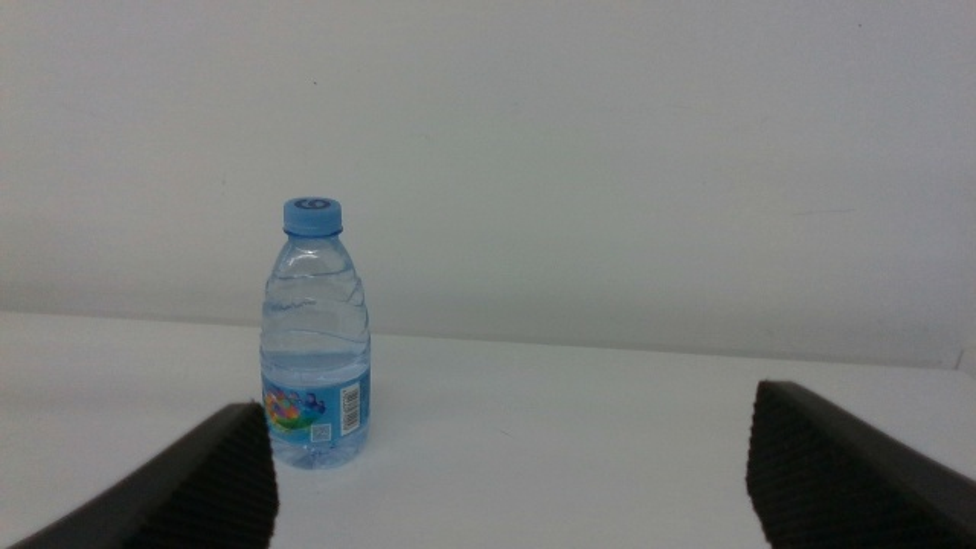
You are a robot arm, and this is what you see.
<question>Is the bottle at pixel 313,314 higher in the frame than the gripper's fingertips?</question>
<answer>yes</answer>
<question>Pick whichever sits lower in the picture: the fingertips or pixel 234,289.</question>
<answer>the fingertips</answer>
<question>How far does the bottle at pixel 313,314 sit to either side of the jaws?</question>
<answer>0.111 metres left</answer>
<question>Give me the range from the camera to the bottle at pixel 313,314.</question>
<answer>around 0.416 metres</answer>
